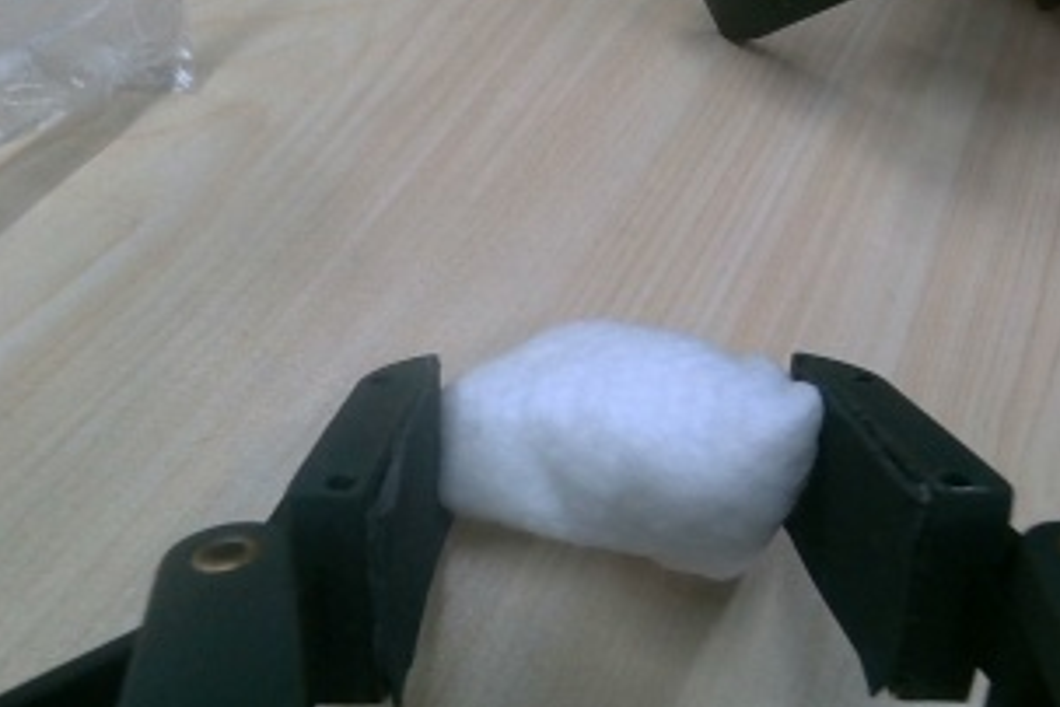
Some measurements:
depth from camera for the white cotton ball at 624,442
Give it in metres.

approximately 0.08 metres

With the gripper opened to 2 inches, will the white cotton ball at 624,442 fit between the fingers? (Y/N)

Y

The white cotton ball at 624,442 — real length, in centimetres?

approximately 4 centimetres

